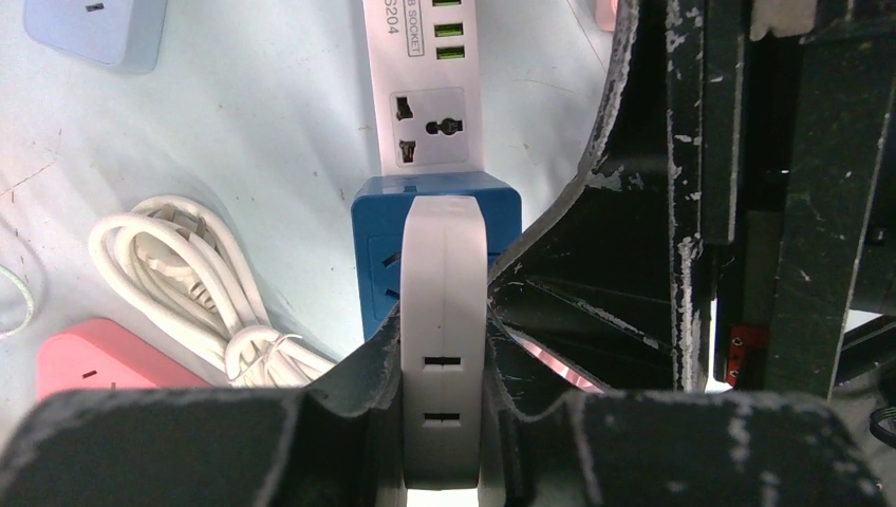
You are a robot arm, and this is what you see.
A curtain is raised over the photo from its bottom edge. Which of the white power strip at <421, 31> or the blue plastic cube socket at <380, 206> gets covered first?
The blue plastic cube socket.

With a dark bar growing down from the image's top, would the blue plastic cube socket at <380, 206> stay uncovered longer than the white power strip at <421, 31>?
Yes.

